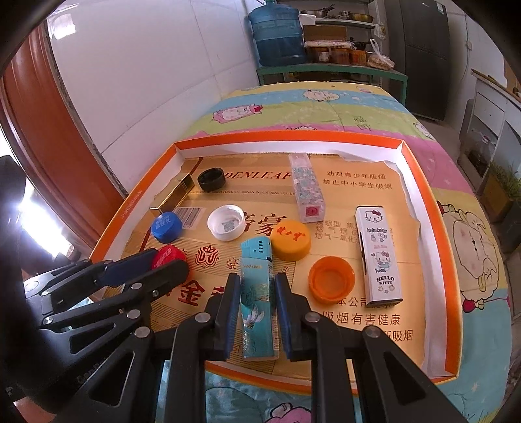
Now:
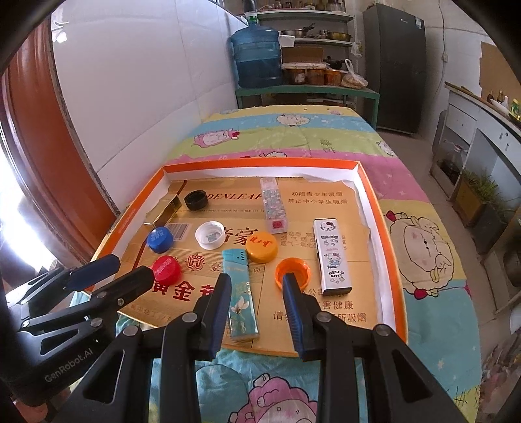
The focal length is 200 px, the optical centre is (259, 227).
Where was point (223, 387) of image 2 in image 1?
[233, 415]
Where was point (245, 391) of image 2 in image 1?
[261, 420]
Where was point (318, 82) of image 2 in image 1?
[343, 61]
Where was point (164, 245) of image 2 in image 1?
[171, 234]
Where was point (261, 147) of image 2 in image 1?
[288, 122]
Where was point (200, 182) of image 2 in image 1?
[217, 159]
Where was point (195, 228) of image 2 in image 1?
[208, 213]
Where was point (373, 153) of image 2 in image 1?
[412, 134]
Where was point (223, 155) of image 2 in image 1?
[245, 130]
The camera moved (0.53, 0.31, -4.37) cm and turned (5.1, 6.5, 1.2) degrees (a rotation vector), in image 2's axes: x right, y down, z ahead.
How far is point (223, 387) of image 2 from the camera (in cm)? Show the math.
In image 1: (233, 415)
Lens distortion: too large to triangulate
Depth ~ 11.3 cm
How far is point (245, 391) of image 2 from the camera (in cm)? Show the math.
In image 1: (261, 420)
Lens distortion: too large to triangulate
Depth ~ 11.1 cm
